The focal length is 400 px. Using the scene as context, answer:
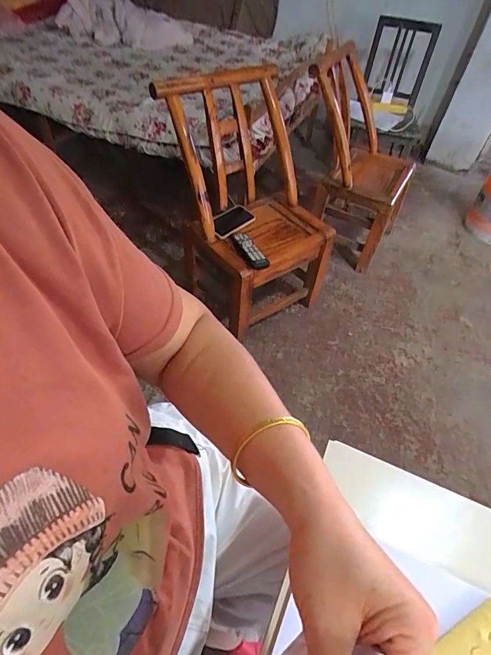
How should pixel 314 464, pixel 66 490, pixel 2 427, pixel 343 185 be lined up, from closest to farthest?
pixel 2 427 < pixel 66 490 < pixel 314 464 < pixel 343 185

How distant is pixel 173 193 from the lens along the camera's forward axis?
1517 mm

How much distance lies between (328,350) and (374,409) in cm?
25.2

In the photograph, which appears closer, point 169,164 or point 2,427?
point 2,427

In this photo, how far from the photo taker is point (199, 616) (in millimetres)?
439

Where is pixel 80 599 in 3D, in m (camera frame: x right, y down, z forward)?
(-0.106, 0.176, 0.257)

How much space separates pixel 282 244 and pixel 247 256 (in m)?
0.144

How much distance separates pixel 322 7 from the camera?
1668 mm

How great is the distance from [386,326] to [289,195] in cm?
57.5

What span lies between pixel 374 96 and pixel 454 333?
112.1 centimetres

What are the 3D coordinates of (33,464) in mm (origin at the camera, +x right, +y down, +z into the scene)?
(-112, 73, 210)

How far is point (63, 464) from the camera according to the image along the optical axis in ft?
0.744

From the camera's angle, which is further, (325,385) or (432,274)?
(432,274)

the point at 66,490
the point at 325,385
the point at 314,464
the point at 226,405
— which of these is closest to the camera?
the point at 66,490

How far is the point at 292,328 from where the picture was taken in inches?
55.14

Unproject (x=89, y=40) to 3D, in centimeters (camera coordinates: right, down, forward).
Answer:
(-73.1, -133.9, 185.8)

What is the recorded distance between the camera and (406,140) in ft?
5.885

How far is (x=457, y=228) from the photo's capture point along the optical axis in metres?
1.743

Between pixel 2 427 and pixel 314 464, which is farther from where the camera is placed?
pixel 314 464

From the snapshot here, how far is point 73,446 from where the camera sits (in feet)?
0.773

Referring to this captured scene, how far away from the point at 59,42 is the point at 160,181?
3.337 ft

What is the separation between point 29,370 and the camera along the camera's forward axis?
8.34 inches

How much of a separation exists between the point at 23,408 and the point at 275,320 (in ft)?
3.989
